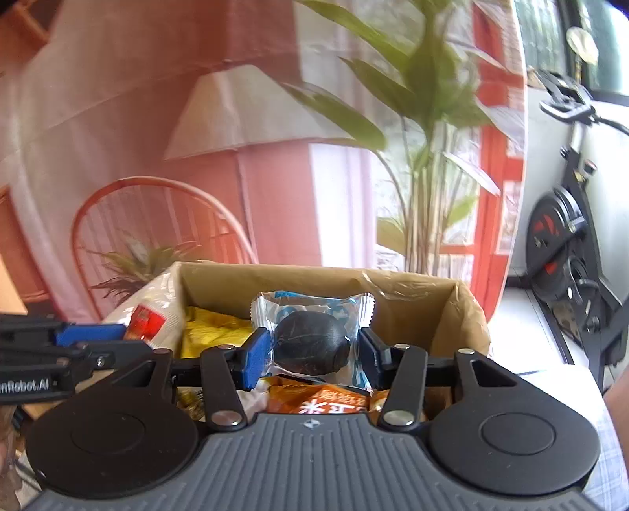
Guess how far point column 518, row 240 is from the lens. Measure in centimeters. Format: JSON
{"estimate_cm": 125.7}

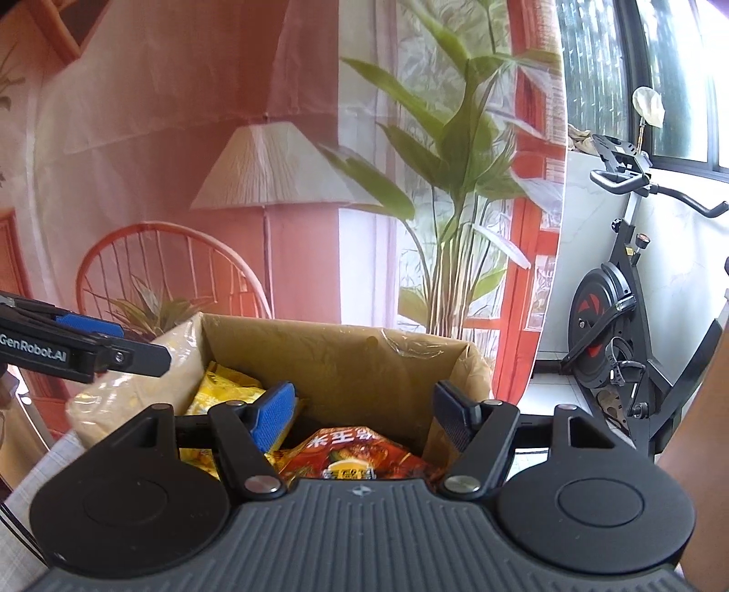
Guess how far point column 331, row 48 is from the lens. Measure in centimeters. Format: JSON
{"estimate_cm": 38.0}

